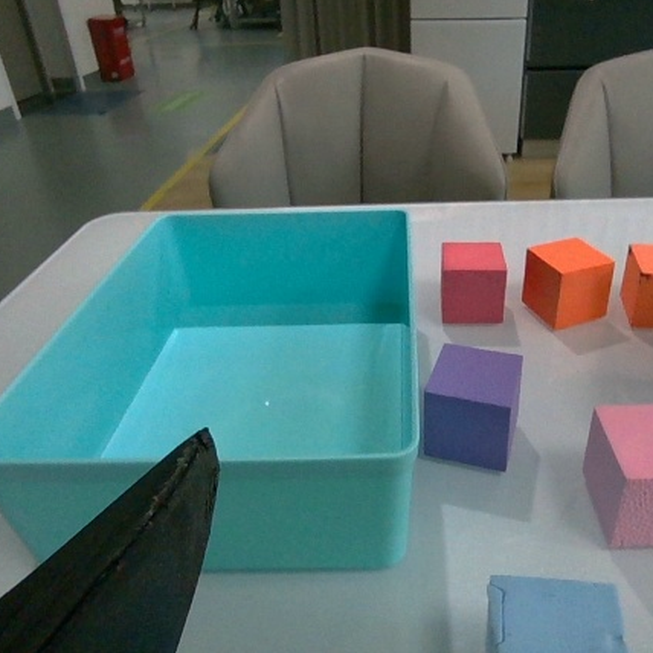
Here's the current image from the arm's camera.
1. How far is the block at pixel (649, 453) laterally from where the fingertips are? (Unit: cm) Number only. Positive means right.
13.8
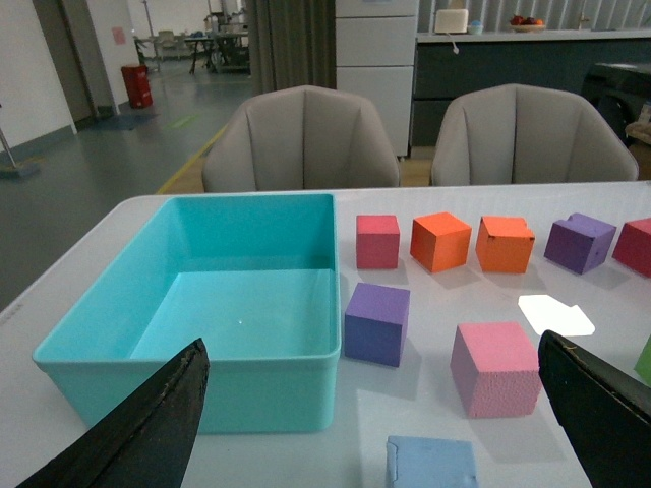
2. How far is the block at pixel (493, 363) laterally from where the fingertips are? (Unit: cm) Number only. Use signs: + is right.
13.3
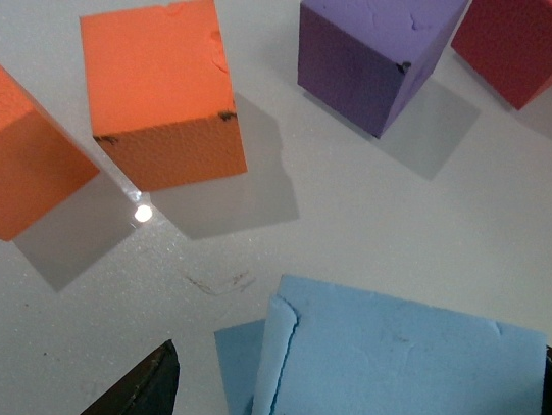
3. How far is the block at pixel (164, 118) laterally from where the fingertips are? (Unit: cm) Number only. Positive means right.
-6.2
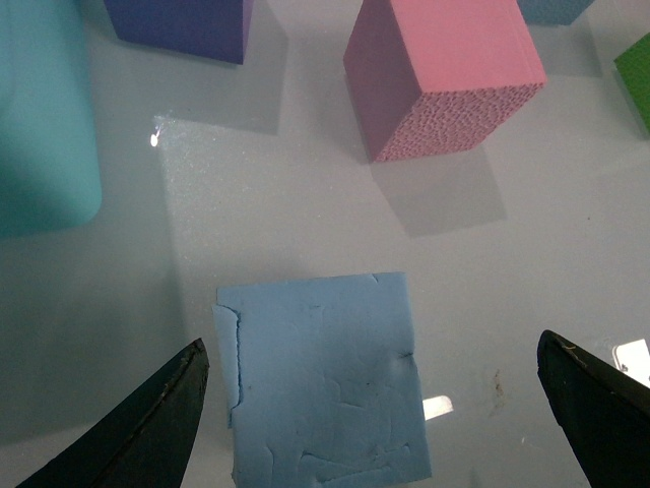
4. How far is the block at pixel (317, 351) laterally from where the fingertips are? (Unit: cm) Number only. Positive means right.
-1.1
